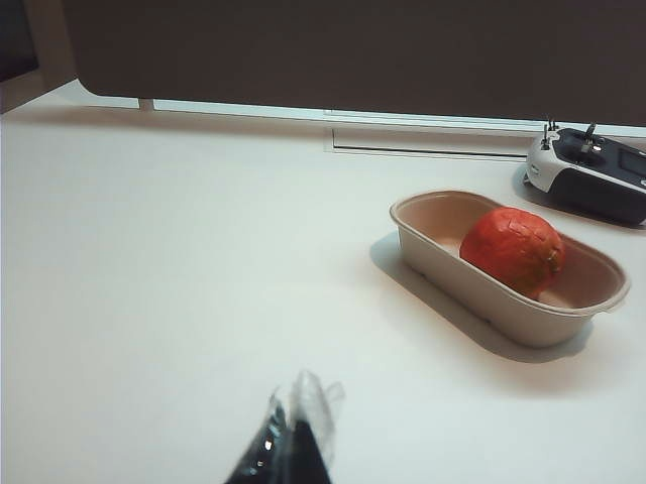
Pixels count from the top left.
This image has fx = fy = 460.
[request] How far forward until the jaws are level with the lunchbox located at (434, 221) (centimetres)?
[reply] 33.7
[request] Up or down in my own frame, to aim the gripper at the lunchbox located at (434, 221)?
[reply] down
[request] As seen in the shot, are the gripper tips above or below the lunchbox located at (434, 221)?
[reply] below
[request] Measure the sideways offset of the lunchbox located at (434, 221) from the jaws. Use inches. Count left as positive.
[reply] -4.2
